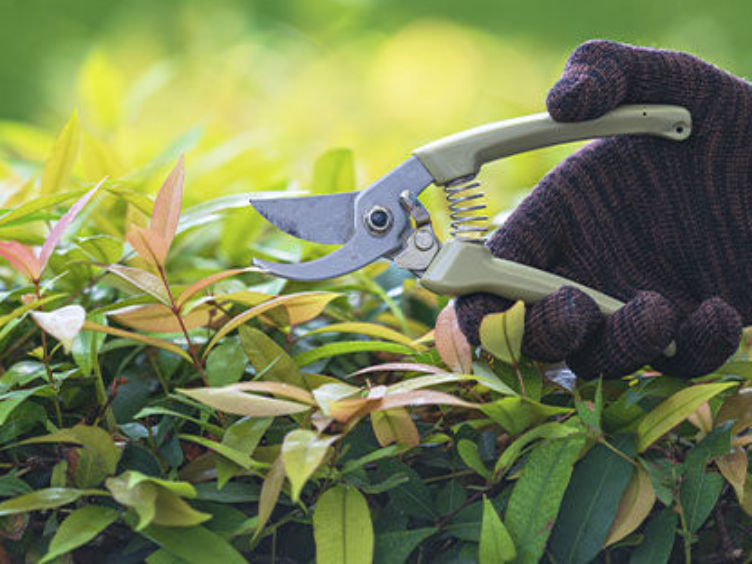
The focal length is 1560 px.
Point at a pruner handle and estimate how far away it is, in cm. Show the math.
Pixel: (545, 134)
Edges: (418, 156), (686, 112)
Apparent size = sqrt((686 - 418)^2 + (156 - 112)^2) = 272 px
Physical size: about 11.0 cm
Distance from the camera = focal length * physical size / apparent size = 1560 * 11.0 / 272 = 63.1 cm
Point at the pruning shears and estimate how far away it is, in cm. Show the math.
Pixel: (460, 181)
Edges: (257, 264), (687, 134)
Apparent size = sqrt((687 - 257)^2 + (264 - 134)^2) = 449 px
Physical size: about 18.1 cm
Distance from the camera = focal length * physical size / apparent size = 1560 * 18.1 / 449 = 62.9 cm
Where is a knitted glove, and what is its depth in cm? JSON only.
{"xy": [691, 219], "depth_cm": 66.6}
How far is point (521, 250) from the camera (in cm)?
63.4
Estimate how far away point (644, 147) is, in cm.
66.3
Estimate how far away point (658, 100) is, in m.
0.656
